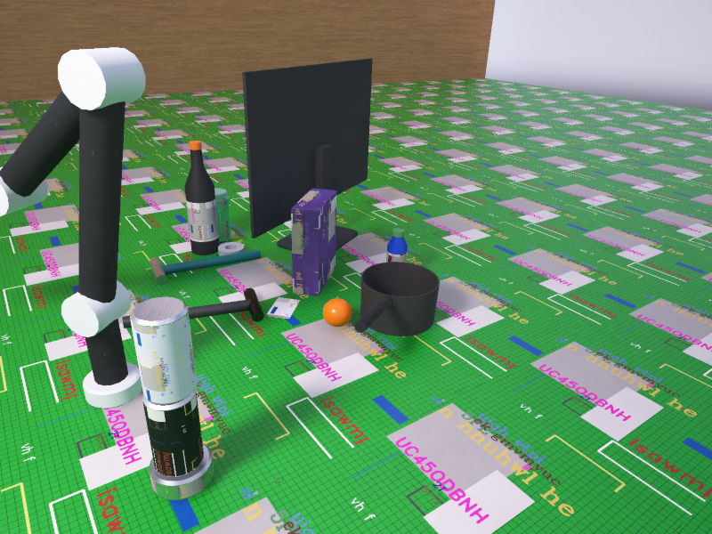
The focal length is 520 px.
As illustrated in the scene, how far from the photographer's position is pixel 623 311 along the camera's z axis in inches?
48.41

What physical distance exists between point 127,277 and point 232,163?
1.123 meters

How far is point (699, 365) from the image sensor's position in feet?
3.428

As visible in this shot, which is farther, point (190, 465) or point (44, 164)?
point (44, 164)

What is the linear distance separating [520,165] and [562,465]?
6.215ft

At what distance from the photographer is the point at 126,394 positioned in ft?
2.886

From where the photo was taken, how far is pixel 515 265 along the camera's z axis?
144.3cm

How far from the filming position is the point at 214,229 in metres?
1.427

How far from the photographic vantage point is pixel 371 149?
2657 millimetres

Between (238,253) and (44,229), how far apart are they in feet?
2.110

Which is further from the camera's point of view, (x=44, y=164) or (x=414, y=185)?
(x=414, y=185)

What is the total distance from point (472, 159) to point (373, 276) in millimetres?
1519

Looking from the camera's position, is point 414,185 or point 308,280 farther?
point 414,185

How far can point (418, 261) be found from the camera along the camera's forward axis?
57.03 inches

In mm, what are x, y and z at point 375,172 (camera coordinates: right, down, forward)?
(83, -409, 2263)

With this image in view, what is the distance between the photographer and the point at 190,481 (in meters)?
0.708

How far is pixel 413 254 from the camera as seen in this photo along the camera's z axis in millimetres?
1485

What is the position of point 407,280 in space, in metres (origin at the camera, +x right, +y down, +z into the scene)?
(0.120, 0.032, 1.225)

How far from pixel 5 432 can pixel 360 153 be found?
1195mm

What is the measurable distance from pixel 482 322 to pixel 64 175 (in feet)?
5.760

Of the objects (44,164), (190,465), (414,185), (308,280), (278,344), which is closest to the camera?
(190,465)

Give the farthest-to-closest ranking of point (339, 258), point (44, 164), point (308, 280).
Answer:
point (339, 258) → point (308, 280) → point (44, 164)

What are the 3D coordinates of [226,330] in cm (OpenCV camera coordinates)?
(-27.2, 13.4, 110.2)
